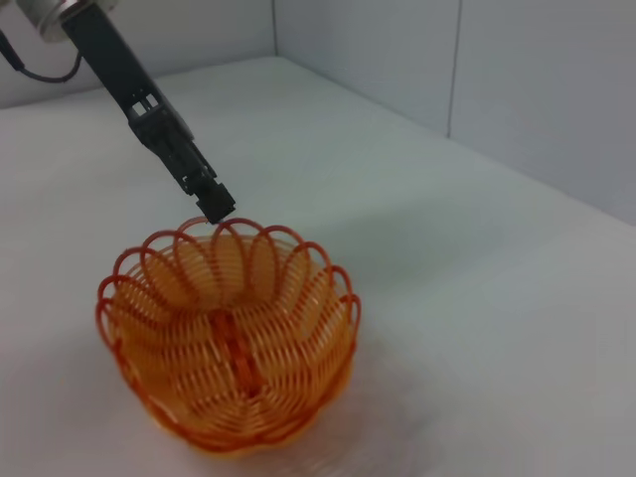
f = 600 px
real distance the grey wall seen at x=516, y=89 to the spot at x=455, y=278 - 21 centimetres.
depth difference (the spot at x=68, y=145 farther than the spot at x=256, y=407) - 33 centimetres.
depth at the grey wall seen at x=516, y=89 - 52 centimetres.
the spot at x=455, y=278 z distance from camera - 41 centimetres.
